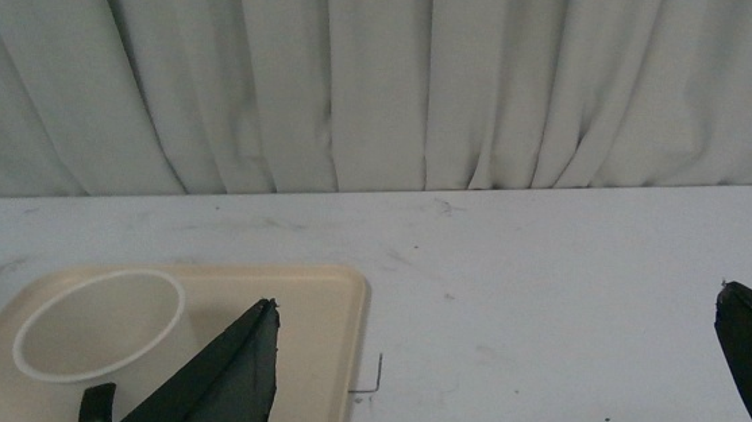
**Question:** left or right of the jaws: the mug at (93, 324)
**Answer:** left

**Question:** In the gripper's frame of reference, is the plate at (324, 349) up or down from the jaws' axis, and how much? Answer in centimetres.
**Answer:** down 26.5 centimetres

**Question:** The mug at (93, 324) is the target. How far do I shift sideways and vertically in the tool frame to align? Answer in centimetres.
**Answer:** left 24.9 centimetres, then down 20.8 centimetres

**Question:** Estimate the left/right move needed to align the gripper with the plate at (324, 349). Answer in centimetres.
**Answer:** left 9.5 centimetres

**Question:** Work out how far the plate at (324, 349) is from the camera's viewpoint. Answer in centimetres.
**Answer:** 43.3 centimetres

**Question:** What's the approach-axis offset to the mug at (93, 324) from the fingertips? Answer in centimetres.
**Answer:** 20.0 centimetres

